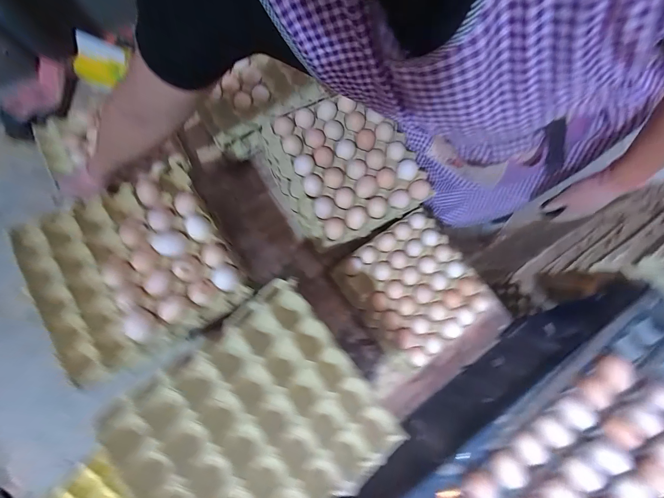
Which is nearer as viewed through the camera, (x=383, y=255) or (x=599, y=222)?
(x=383, y=255)

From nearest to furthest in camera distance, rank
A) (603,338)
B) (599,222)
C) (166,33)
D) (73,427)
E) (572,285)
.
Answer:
(166,33), (603,338), (572,285), (599,222), (73,427)

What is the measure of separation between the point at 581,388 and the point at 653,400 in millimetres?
121

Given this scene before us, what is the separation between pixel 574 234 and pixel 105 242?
1.23m

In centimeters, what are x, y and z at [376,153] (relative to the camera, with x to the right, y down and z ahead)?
(9.2, -19.6, 57.8)

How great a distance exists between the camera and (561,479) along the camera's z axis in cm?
46.6

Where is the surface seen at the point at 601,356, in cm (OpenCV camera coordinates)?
(48.0, 19.2, 50.1)

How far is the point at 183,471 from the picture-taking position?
34.3cm

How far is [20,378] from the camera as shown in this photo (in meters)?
0.75

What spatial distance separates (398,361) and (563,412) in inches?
11.35

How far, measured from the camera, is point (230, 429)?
0.38 meters

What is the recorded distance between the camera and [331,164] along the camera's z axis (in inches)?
23.45

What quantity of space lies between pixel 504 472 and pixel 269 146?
741 millimetres

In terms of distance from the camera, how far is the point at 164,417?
35.8 cm

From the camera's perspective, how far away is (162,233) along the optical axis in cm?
48.5

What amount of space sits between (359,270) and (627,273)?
57.4 centimetres

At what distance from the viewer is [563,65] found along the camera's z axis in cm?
19.7

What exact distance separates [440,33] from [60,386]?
4.144 feet

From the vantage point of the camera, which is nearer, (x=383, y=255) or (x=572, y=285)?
(x=383, y=255)

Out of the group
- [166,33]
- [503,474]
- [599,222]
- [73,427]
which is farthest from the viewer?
[73,427]

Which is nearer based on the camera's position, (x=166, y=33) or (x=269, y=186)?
(x=166, y=33)

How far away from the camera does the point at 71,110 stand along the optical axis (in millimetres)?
790

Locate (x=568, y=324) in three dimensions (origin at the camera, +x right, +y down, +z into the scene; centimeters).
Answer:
(51.7, 16.5, 61.4)
